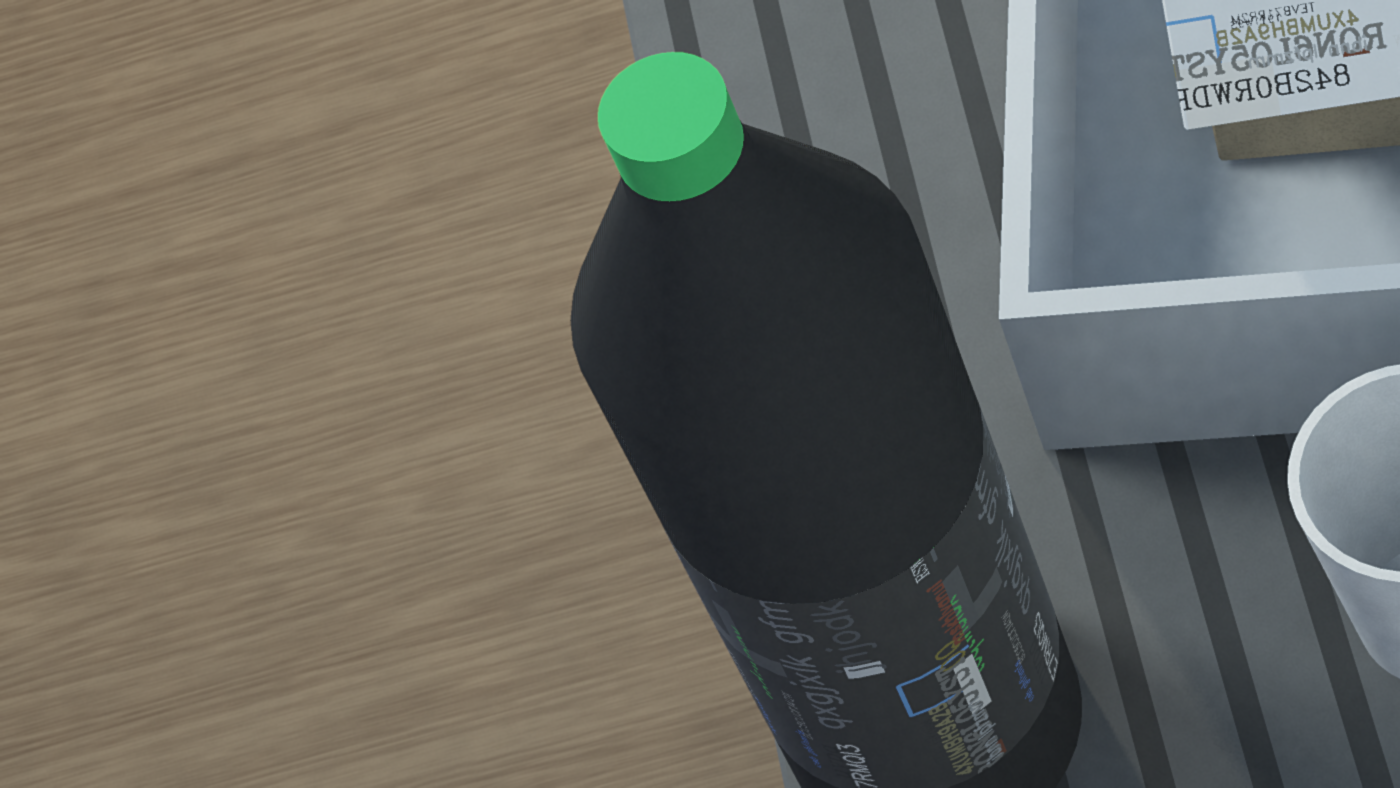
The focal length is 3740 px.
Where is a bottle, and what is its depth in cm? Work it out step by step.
Position in the image: (817, 449)
Edge pixels: (648, 496), (969, 378)
Apparent span = √((969 - 648)² + (496 - 378)²) = 342 px
Physical span ≈ 8.6 cm
Depth = focal length · physical span / apparent span = 3740 · 8.6 / 342 = 94.0 cm
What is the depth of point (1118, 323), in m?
1.070
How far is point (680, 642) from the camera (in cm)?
183.6
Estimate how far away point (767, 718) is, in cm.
104.1
